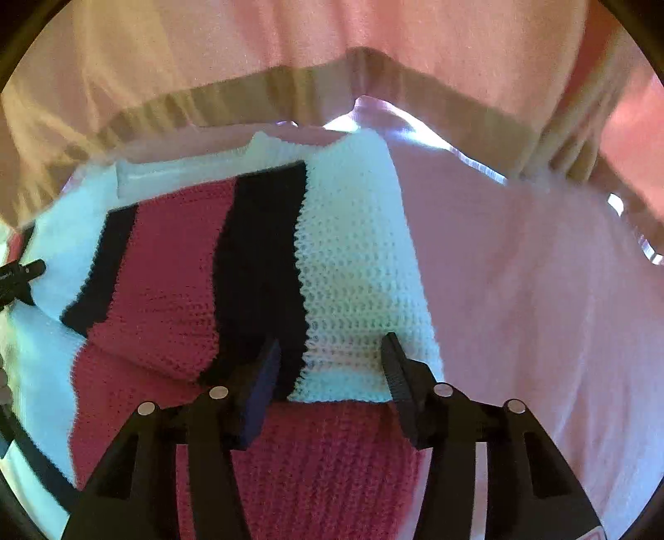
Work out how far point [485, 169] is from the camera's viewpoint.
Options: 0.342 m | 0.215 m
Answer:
0.215 m
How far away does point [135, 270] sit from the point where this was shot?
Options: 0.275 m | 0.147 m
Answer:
0.147 m
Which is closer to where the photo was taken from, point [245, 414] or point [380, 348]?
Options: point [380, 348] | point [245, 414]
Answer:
point [245, 414]
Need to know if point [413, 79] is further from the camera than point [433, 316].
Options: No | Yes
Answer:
Yes
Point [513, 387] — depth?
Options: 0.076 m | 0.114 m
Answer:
0.114 m
